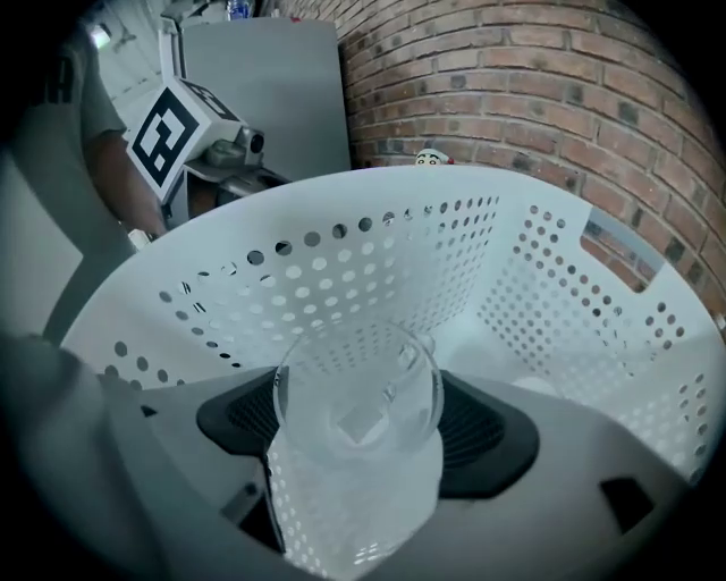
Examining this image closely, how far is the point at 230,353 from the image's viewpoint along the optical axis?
4.26 inches

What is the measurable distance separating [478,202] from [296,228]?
145mm

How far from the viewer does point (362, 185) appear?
0.081m

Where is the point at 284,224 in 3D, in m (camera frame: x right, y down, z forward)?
(-0.038, -0.032, 0.077)

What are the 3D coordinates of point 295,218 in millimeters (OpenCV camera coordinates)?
(-33, -35, 78)

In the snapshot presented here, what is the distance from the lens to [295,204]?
0.074 meters

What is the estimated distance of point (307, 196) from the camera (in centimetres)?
7.4

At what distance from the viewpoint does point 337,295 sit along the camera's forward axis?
11.8 centimetres

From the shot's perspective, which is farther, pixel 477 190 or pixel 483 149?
pixel 483 149

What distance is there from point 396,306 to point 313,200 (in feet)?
0.373

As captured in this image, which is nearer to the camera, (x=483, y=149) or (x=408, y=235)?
(x=408, y=235)

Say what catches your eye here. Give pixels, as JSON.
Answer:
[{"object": "clear glass cup", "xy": [356, 390]}]

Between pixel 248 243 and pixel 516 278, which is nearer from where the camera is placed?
pixel 248 243

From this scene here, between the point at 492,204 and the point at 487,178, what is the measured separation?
0.031 m

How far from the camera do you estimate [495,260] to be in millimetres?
174

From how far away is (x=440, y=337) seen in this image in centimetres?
22.3

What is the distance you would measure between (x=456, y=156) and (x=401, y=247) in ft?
1.450

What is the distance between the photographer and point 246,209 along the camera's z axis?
65 millimetres
